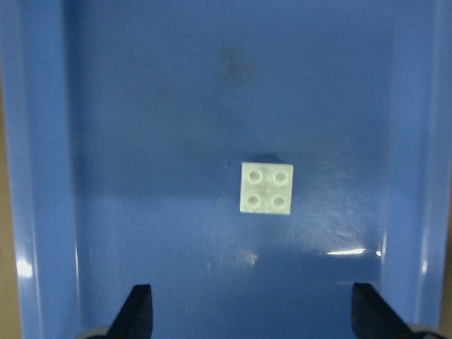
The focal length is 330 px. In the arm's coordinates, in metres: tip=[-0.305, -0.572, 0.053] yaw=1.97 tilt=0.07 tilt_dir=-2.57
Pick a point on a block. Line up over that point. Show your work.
Block: pixel (265, 187)
Going straight down, the gripper lands at: (247, 248)
Gap right in the picture ~ 0.011 m
Gap up in the picture ~ 0.045 m
Picture right, in the arm's axes = (cos(yaw), sin(yaw)) = (cos(1.97), sin(1.97)) = (-0.389, 0.921)
Picture up, in the arm's axes = (-sin(yaw), cos(yaw)) = (-0.921, -0.389)
Move = gap right * picture right + gap up * picture up = 0.011 * (-0.389, 0.921) + 0.045 * (-0.921, -0.389) = (-0.046, -0.007) m
Target = tip + move = (-0.305, -0.572) + (-0.046, -0.007) = (-0.351, -0.579) m
Length of the move = sqrt((-0.046)**2 + (-0.007)**2) = 0.047 m
Lined up before moving (within 0.02 m)? 0.047 >= 0.02, so no
